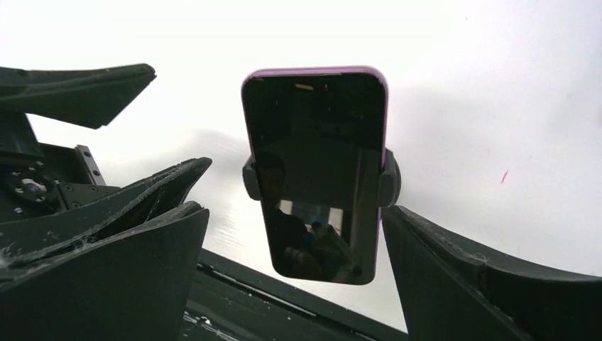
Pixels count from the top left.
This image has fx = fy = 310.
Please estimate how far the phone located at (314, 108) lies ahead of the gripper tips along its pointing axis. That'd be 34 millimetres.
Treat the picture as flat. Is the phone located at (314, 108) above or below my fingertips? The phone located at (314, 108) appears above the fingertips in the picture.
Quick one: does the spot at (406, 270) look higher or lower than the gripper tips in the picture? In the picture, the spot at (406, 270) appears lower than the gripper tips.
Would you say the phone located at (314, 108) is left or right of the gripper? Should be right.
